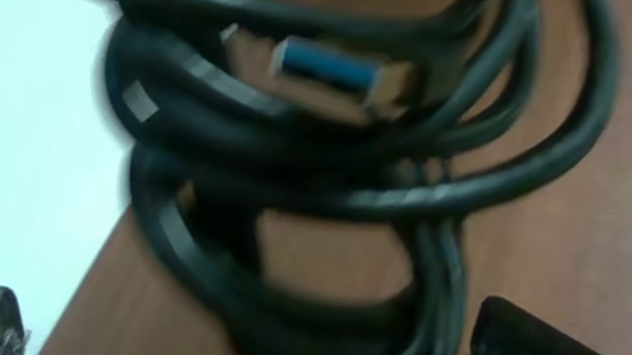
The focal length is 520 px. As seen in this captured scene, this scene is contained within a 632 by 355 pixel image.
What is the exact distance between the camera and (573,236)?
443 mm

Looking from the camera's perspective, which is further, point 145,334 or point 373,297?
point 145,334

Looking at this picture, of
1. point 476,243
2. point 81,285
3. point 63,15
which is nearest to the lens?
point 476,243

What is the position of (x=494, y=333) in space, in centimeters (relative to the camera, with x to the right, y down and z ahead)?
(3.0, 2.6, 9.5)

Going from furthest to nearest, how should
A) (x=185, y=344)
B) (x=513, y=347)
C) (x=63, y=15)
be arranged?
1. (x=63, y=15)
2. (x=185, y=344)
3. (x=513, y=347)

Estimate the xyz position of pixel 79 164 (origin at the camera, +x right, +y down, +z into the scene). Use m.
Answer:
(-0.299, -0.016, 0.630)

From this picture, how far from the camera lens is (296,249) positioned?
54.6 centimetres

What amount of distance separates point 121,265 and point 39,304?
0.11 meters

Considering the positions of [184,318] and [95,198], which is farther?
[95,198]

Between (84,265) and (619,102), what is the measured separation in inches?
24.47

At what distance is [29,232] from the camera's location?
591 millimetres

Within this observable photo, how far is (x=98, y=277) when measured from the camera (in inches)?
25.55

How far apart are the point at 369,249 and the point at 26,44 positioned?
1.444 ft

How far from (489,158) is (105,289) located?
468mm

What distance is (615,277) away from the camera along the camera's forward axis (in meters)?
0.42

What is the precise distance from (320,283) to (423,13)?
35.9cm

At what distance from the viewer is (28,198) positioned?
1.910 ft

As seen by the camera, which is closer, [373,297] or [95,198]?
[373,297]

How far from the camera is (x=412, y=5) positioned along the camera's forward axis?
0.67 meters

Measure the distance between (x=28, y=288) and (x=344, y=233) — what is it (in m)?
0.39

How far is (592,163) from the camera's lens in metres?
0.47

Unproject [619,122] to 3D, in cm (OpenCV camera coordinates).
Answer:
(25.9, -4.8, 47.5)

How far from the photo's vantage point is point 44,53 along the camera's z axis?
1.871ft
